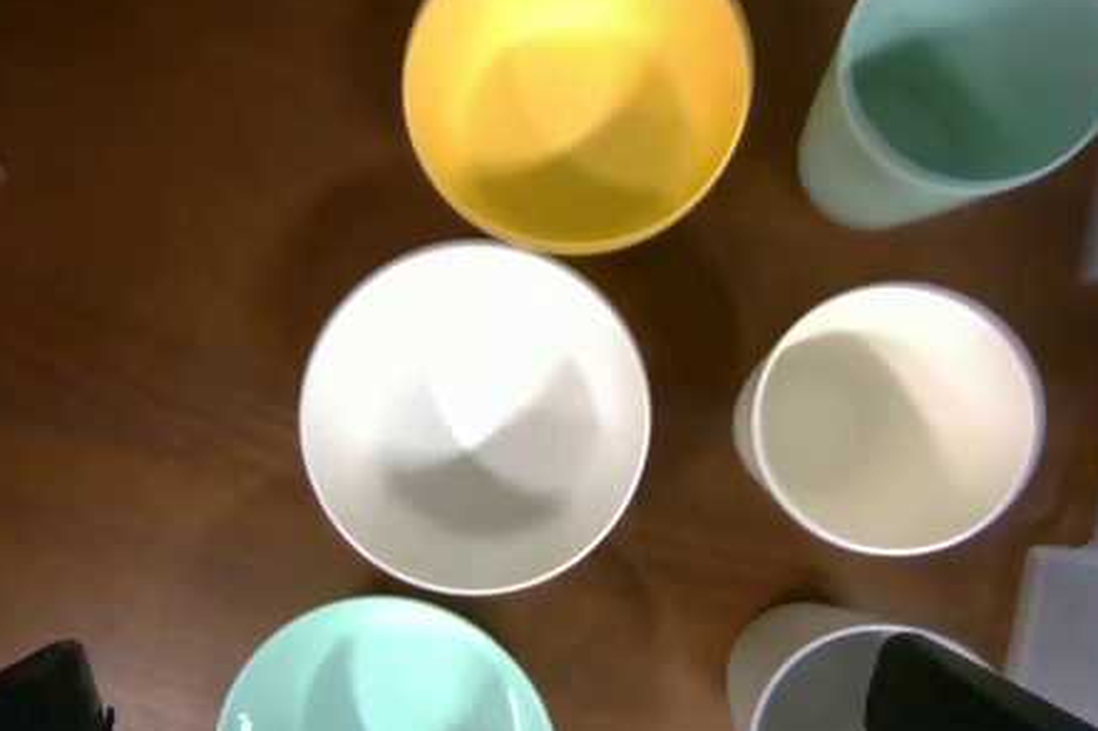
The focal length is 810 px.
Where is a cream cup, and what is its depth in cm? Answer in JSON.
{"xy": [895, 416], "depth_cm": 28.0}
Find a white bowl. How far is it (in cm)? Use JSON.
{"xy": [473, 416], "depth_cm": 32.0}
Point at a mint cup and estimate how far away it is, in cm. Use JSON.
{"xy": [970, 73], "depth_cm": 27.2}
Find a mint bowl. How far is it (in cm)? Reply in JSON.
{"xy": [386, 724], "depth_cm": 31.9}
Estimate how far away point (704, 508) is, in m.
0.31
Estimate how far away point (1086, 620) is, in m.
0.29
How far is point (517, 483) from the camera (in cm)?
31.7
